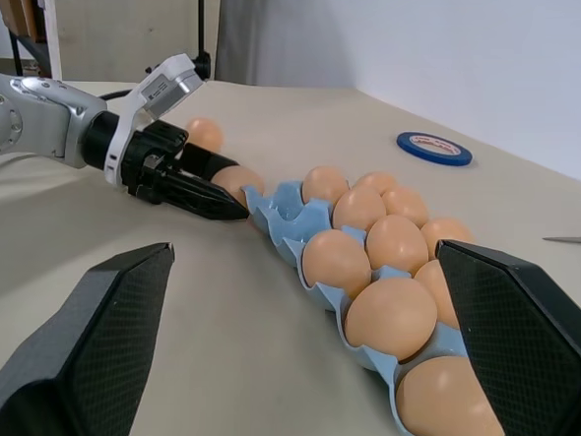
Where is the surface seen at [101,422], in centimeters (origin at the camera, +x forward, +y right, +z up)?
(6.5, -3.2, -3.4)

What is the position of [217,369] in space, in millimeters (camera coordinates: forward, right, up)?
(201, -38, -79)

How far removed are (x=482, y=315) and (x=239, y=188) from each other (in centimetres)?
25.9

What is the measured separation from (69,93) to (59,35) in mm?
906

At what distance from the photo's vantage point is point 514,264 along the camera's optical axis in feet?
0.252

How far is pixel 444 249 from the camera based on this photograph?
0.333 ft

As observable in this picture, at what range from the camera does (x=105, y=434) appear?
66 millimetres

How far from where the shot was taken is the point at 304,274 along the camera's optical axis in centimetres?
24.2

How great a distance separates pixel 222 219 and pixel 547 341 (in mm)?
283

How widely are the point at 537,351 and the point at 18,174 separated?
400 mm

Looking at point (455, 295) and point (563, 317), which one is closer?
point (563, 317)

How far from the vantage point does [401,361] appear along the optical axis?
20.1 cm

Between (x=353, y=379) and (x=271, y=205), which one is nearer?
(x=353, y=379)

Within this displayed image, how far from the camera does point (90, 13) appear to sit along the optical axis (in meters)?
1.026

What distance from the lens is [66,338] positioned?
61 millimetres

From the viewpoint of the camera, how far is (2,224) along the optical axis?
0.276 meters

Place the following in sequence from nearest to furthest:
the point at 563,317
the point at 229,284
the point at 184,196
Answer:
the point at 563,317 → the point at 229,284 → the point at 184,196

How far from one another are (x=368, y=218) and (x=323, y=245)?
6.0 centimetres

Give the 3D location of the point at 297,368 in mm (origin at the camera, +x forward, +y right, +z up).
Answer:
(211, 4, -82)

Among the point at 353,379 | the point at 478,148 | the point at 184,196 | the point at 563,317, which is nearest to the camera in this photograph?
the point at 563,317

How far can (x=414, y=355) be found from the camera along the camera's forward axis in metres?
0.200

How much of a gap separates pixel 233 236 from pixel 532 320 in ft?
0.851

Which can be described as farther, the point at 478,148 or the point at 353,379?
the point at 478,148
